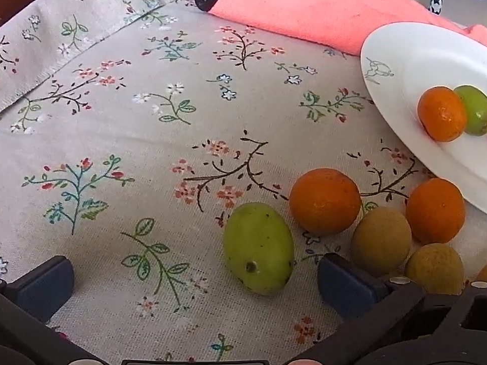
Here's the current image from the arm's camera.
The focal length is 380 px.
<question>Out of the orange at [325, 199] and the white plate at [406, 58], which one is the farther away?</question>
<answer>The white plate is further away.</answer>
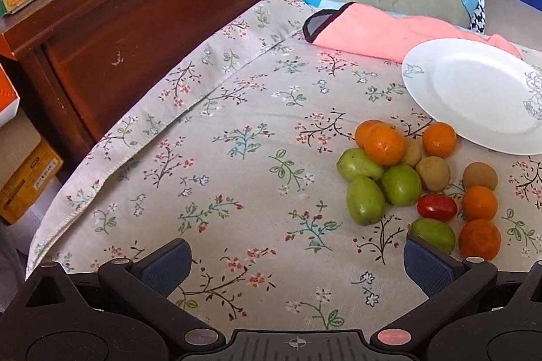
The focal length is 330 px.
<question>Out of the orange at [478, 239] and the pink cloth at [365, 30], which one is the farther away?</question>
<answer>The pink cloth is further away.</answer>
